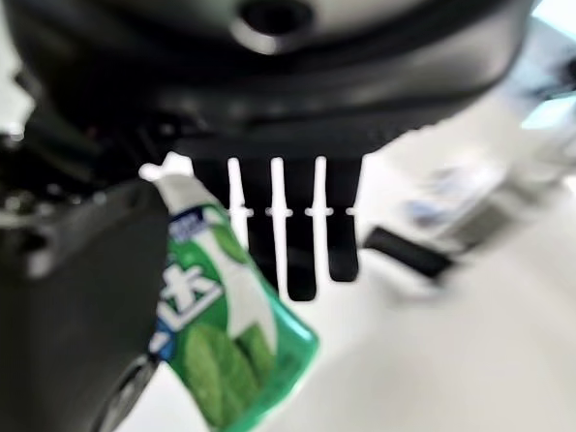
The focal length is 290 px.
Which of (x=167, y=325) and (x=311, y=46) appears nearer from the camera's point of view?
(x=311, y=46)

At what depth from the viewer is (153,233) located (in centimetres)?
7.1

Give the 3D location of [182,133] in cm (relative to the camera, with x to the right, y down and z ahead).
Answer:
(-2.5, -1.9, 6.9)

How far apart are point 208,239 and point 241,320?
26 mm

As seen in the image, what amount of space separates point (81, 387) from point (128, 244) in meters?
0.04

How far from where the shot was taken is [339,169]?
0.351 feet

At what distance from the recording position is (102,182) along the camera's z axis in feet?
0.21

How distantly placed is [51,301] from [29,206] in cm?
1.9

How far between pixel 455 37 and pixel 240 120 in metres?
0.04

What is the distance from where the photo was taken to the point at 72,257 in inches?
2.24

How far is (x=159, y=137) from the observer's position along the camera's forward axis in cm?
6.7

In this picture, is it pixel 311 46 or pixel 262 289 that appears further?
pixel 262 289

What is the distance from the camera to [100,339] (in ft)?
0.22

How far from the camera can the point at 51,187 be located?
6.0cm

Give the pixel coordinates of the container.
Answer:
[222, 342]

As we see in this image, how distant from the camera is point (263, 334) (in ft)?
0.28

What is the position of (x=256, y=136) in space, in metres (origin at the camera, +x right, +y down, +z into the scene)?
(-0.008, -0.019, 0.069)
